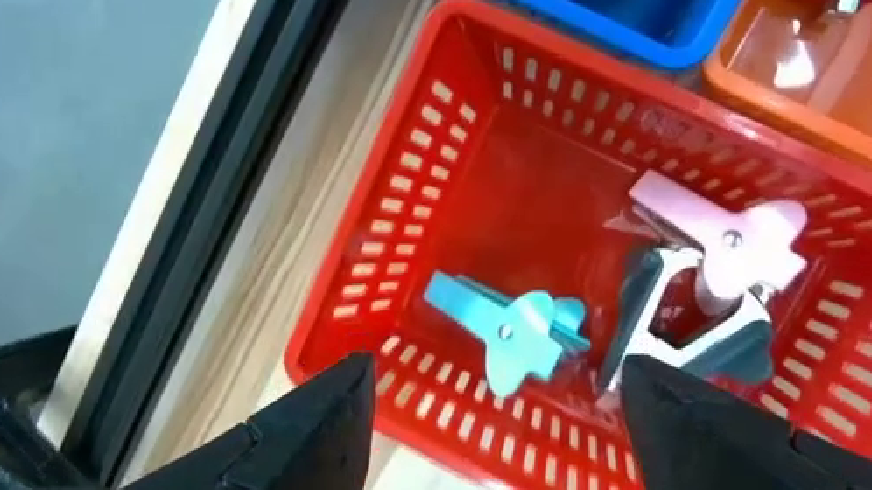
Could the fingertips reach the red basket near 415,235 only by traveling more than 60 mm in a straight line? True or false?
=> True
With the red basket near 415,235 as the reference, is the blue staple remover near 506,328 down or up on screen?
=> Down
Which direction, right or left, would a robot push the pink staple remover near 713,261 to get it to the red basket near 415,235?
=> Left
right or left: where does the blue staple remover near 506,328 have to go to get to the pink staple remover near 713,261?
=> Right
